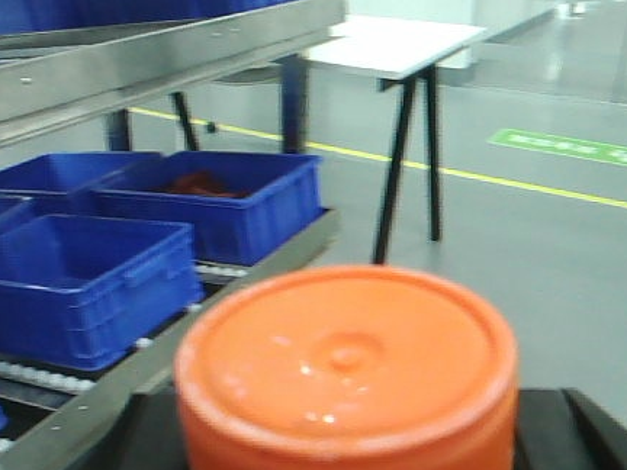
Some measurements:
[request] Which is nearest the camera out of the spot at pixel (144, 434) and the spot at pixel (536, 311)?
[reply] spot at pixel (144, 434)
[request] What's the z-distance of the spot at pixel (309, 163) from the camera, in meters? No need to be exact. Just the number.
[reply] 1.62
[request] The orange capacitor at (350, 428) is how far from the camera, in meters? No need to be exact. Just the number.
[reply] 0.08
[request] For this image, determine the depth of the spot at pixel (228, 306). Give it in meters. No need to be exact. Just the number.
[reply] 0.11
[request] Please compare the spot at pixel (185, 401) and the spot at pixel (21, 466) and say which is nearer to the camera.
[reply] spot at pixel (185, 401)
